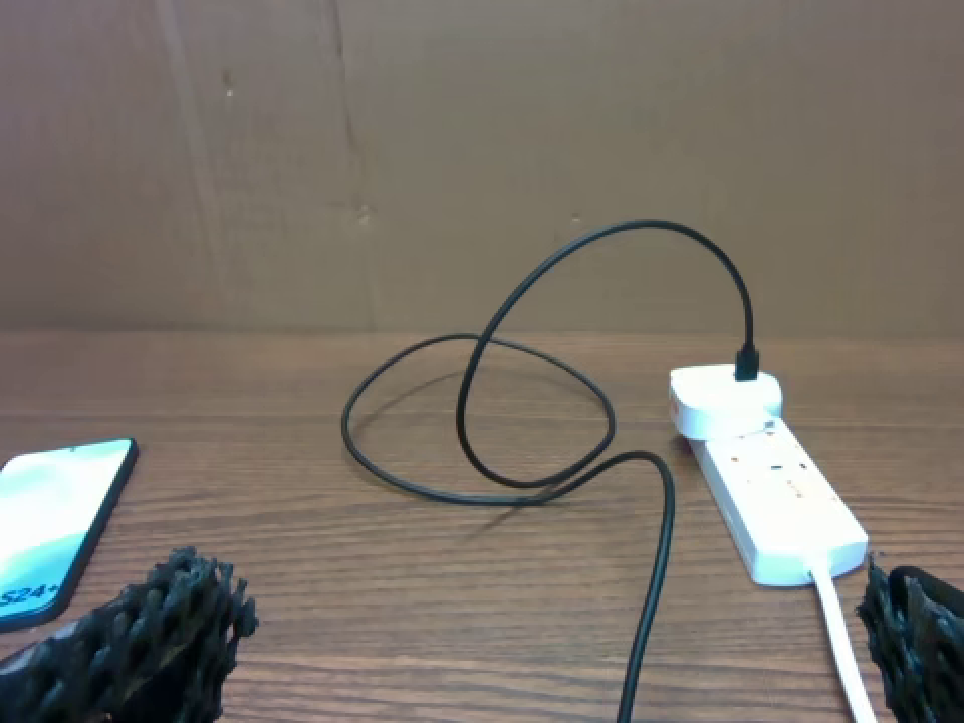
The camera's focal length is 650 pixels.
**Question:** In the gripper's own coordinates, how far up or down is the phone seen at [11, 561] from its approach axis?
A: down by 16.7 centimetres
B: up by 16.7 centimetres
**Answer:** A

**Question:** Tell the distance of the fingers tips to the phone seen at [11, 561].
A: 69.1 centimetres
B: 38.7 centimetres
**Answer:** B

